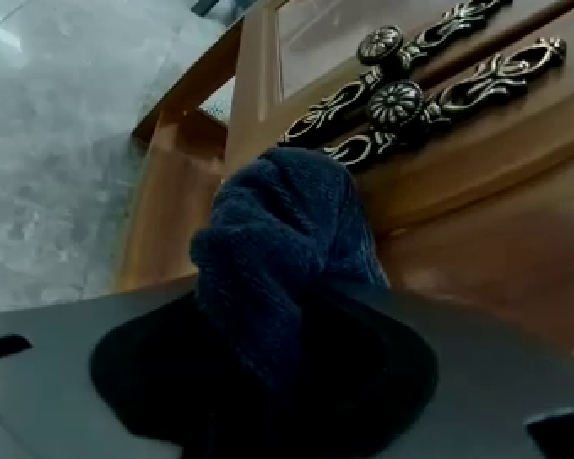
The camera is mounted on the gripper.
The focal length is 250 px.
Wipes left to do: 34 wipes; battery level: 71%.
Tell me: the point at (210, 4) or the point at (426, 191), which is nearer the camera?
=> the point at (426, 191)
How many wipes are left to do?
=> 34 wipes
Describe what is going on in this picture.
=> A gripper at the bottom of the view holds a bunched piece of fabric up close to brown wooden furniture. The furniture has decorative metal fittings, and a grey floor shows at the upper left.
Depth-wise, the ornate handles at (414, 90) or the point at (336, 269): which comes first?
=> the ornate handles at (414, 90)
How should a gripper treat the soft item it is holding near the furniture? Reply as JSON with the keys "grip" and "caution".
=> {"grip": "hold a bunched fold firmly so it doesn't slip out", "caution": "keep loose folds from snagging on the metal handles"}
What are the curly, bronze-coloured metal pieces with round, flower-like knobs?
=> Ornate furniture handles
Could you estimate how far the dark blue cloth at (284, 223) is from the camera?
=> ~9.4 cm
